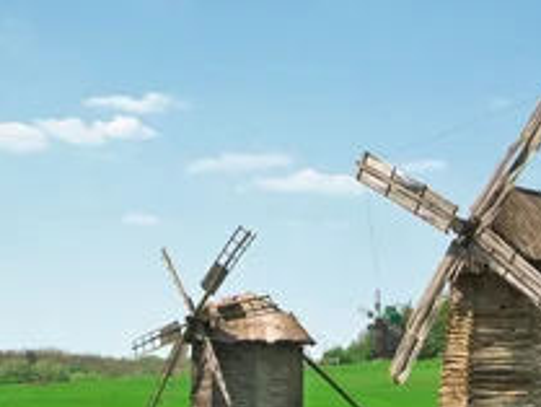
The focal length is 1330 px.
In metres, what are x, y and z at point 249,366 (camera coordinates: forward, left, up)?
(54.93, 0.83, -6.70)

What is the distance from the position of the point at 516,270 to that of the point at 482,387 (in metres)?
3.97

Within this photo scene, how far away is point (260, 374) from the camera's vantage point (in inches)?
2160

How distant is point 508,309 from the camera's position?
41.4 m

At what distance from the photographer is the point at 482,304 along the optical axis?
41.6m

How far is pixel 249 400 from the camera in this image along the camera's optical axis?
54651mm

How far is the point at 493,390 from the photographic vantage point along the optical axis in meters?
41.3

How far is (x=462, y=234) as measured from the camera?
41.3 metres

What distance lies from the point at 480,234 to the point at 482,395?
4990mm

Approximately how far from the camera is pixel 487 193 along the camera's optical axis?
41877mm

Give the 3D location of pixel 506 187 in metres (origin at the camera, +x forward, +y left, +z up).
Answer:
(41.79, -7.44, 0.49)

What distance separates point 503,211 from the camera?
1679 inches

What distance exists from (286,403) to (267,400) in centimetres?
83

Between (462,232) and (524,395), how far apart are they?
5.39 m

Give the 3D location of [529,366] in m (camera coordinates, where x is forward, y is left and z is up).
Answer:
(41.18, -8.04, -5.06)

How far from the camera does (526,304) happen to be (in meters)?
41.2

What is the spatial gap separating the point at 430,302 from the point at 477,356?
224 centimetres

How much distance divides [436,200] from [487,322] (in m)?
4.14
